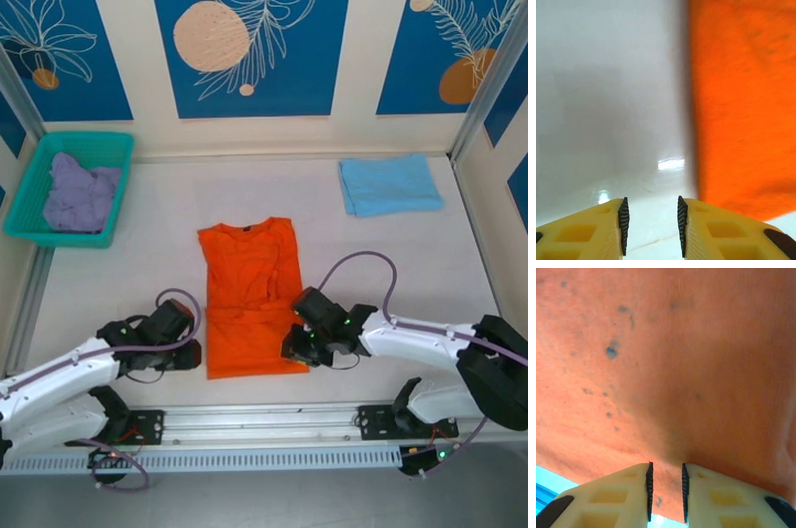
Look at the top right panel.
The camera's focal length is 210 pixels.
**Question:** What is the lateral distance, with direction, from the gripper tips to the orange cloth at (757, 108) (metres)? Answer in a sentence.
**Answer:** Centering the tool tip on the orange cloth at (757, 108) calls for a sideways translation of 0.062 metres right.

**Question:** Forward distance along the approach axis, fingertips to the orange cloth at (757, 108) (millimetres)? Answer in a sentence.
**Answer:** The gripper's remaining advance to be level with the orange cloth at (757, 108) is 50 millimetres.

